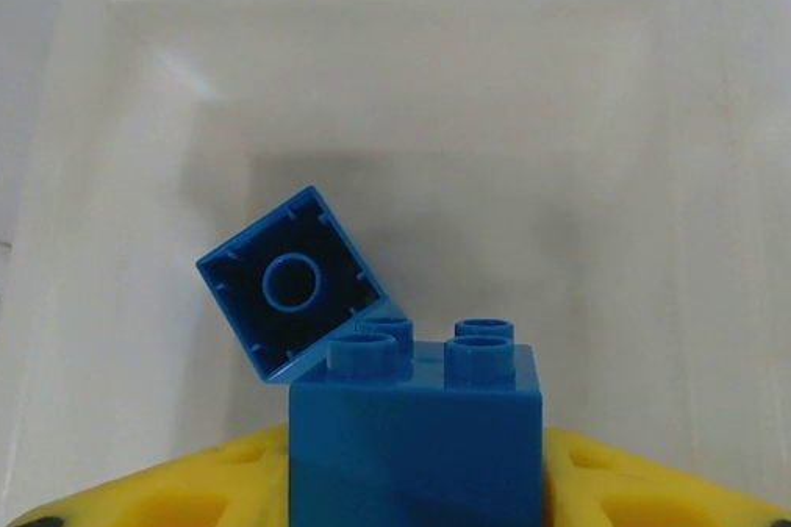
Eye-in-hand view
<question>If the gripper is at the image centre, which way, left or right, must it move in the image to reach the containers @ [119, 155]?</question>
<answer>left</answer>
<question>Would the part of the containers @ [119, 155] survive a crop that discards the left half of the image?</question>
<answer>no</answer>
